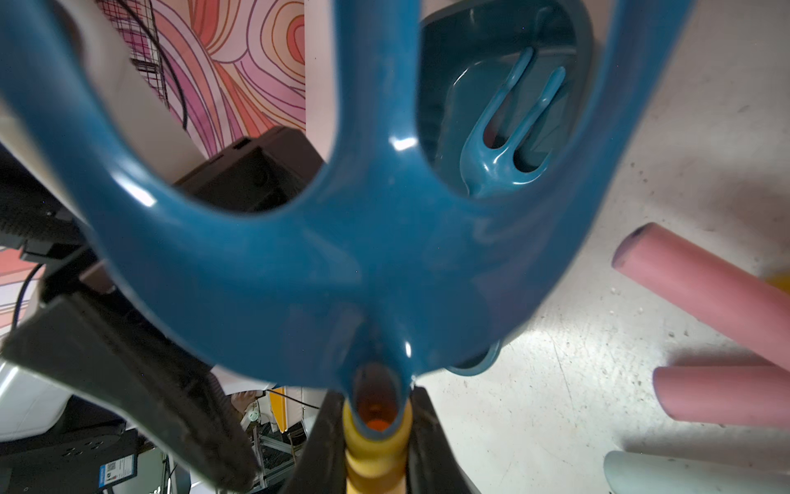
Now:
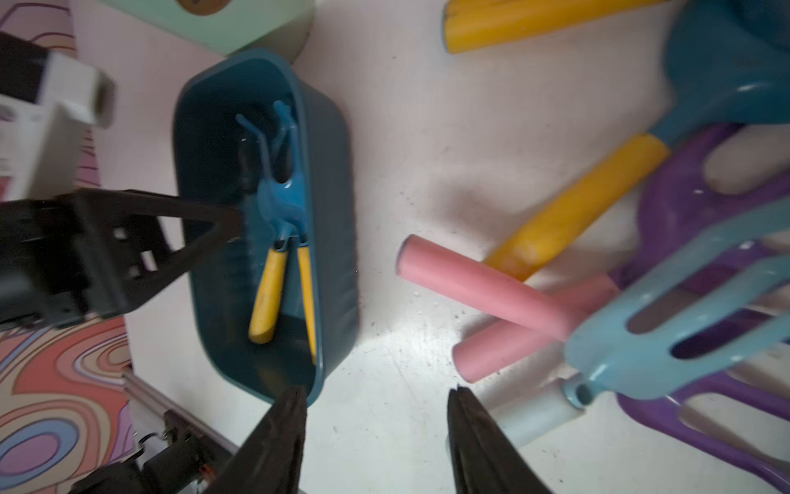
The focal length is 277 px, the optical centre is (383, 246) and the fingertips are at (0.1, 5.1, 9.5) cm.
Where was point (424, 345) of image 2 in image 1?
[604, 349]
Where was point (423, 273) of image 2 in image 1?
[662, 276]
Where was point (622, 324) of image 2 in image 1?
out of view
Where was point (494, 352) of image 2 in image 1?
[738, 403]
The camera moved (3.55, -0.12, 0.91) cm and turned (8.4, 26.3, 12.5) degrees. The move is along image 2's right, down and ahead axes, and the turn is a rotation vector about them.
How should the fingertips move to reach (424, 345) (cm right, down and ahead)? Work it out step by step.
In image 1: (604, 349)
Lens distortion: small
Without the rotation = (604, 349) rotated by (-8.4, -26.3, -12.5) degrees = (466, 339)
Shift in x = 466 - 424 = 42 px
Pixels from centre = 466 - 383 = 83 px
Depth = (focal length · move right - pixels from centre · move ahead) / shift = (277 · 3.55 - 83 · 0.91) / 42 = (983.35 - 75.53) / 42 = 907.82 / 42 = 21.6 cm
Right of the camera ≈ 3.2 cm
Down from the camera ≈ 7.2 cm
From the fingertips = (right, down, depth) - fingertips = (3.2, 7.2, 21.6) - (0.1, 5.1, 9.5) = (3.1, 2.1, 12.1) cm
Between the fingers? no
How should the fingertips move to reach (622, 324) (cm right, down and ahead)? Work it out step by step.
In image 1: out of view, so can't triangulate
Depth by eye ≈ 11.8 cm
Right of the camera ≈ 10.2 cm
Down from the camera ≈ 3.1 cm
From the fingertips = (right, down, depth) - fingertips = (10.2, 3.1, 11.8) - (0.1, 5.1, 9.5) = (10.1, -2.0, 2.3) cm
Between the fingers? no
